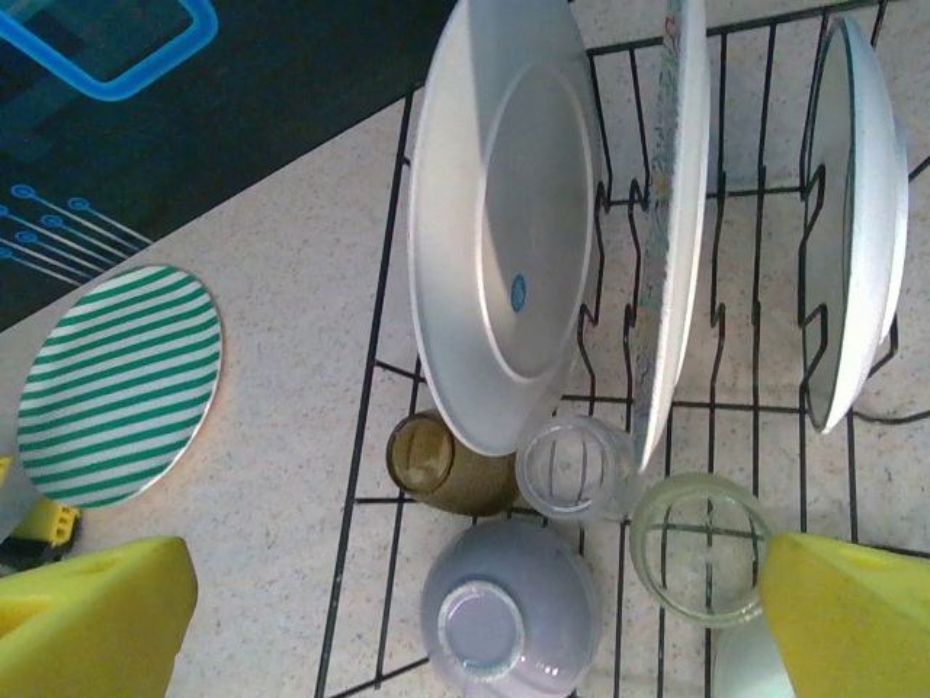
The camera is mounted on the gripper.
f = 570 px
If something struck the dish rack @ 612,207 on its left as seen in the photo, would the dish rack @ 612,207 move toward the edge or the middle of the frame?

the edge

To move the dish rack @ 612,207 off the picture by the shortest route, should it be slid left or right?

right

